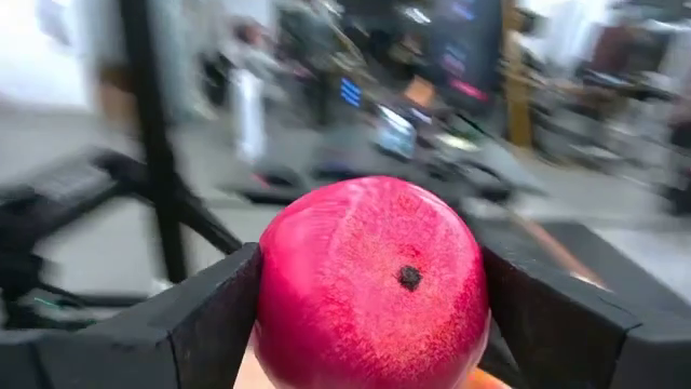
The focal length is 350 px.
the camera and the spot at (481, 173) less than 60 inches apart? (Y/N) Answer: Y
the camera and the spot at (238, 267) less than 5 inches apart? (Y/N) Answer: Y
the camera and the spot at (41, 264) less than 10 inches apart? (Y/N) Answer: N
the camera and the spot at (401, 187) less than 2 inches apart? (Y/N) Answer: N
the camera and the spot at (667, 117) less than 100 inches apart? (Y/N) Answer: N
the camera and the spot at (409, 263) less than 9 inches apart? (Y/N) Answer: Y
